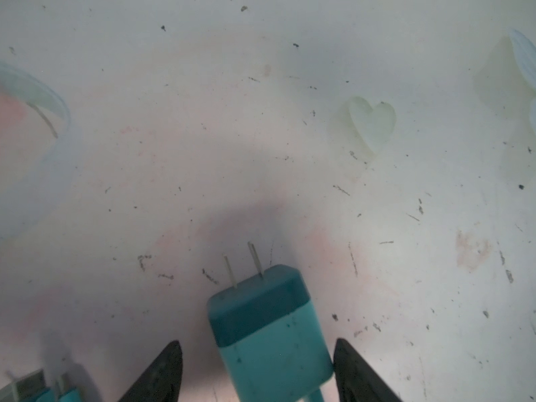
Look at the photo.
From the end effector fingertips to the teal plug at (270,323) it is 0.017 meters.
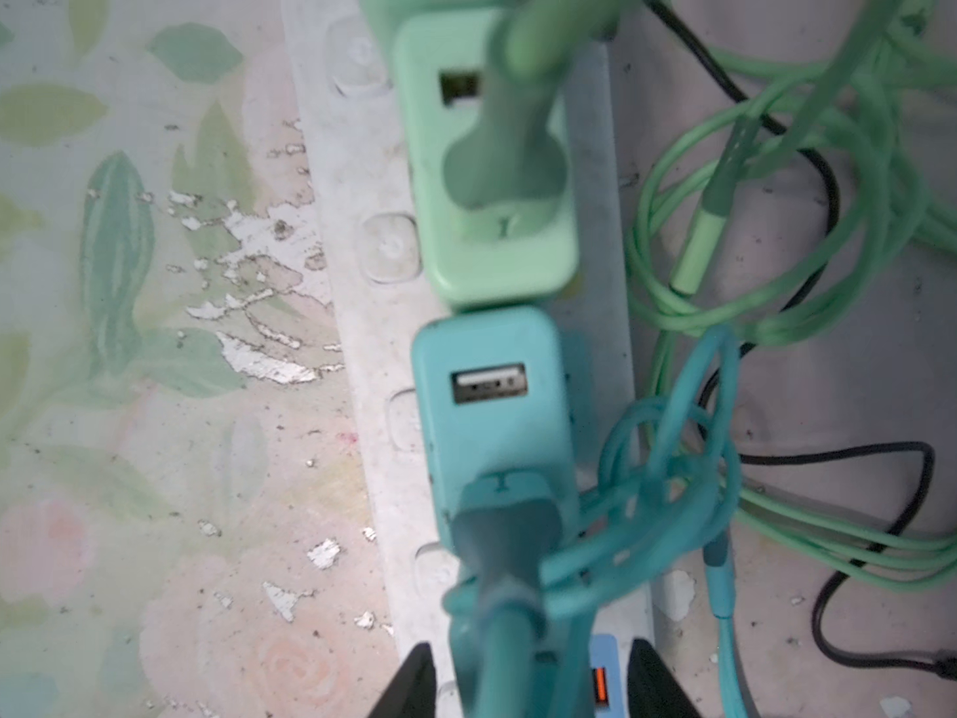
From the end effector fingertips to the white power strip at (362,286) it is 0.088 meters.
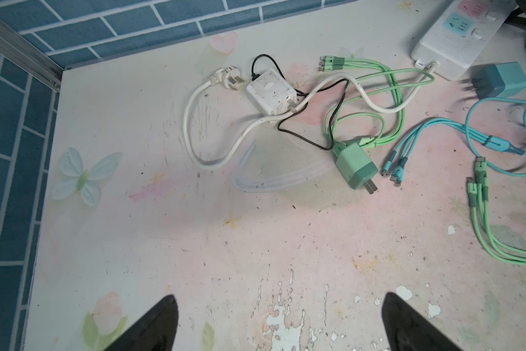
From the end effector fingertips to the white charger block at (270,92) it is 0.278 meters.
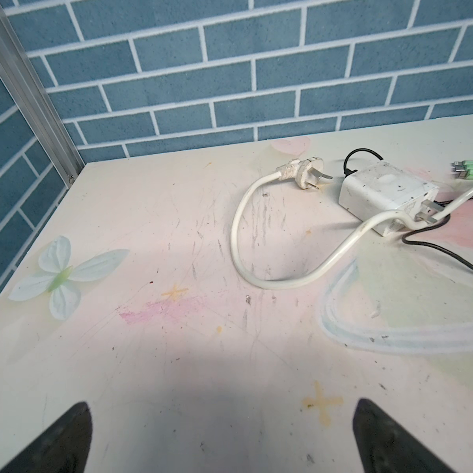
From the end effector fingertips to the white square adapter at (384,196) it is 0.222 meters.
